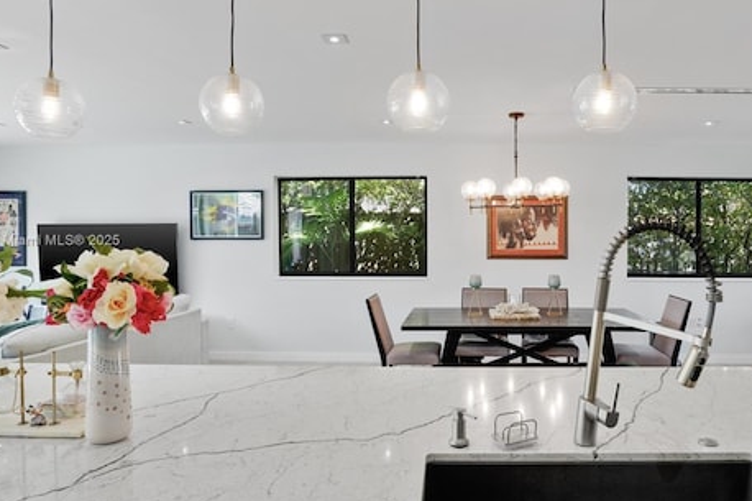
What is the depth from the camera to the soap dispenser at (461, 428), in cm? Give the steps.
Edge pixels: (460, 407), (459, 449)
Real span parallel to the image plane: about 9.8 cm
Span in pixels = sqrt((460 - 459)^2 + (449 - 407)^2) = 42 px
Focal length: about 510 px
Distance = focal length * real span / span in pixels = 510 * 9.8 / 42 = 119.0 cm
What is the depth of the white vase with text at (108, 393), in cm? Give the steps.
Edge pixels: (108, 328), (108, 444)
Real span parallel to the image plane: about 27.2 cm
Span in pixels = 444 - 328 = 116 px
Distance = focal length * real span / span in pixels = 510 * 27.2 / 116 = 119.6 cm
